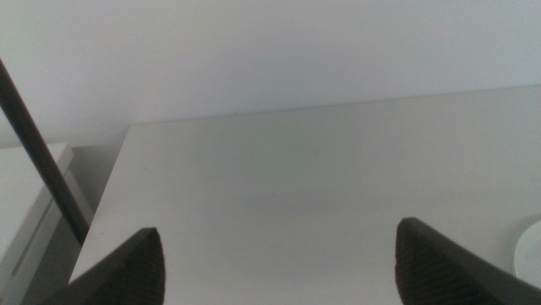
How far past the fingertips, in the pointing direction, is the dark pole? ~24.5 cm
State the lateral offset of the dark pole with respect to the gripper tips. left: 23.9 cm
